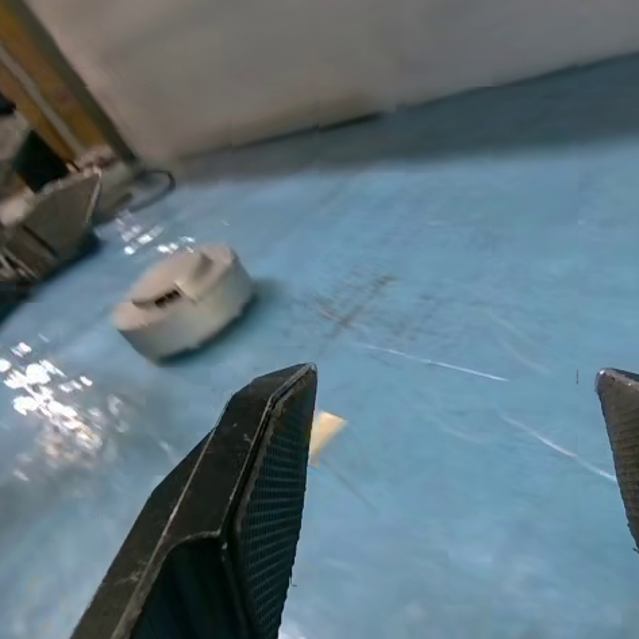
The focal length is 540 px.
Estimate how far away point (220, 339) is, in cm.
33.4
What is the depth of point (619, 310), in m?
0.223
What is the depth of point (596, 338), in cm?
21.5
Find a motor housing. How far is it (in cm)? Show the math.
Position in the image: (183, 300)
Endpoints: (126, 337), (242, 263)
Size in pixels = sqrt((242 - 126)**2 + (337 - 263)**2) = 138 px
Real size ~ 8.4 cm
Depth = focal length * real size / size in pixels = 540 * 8.4 / 138 = 32.9 cm
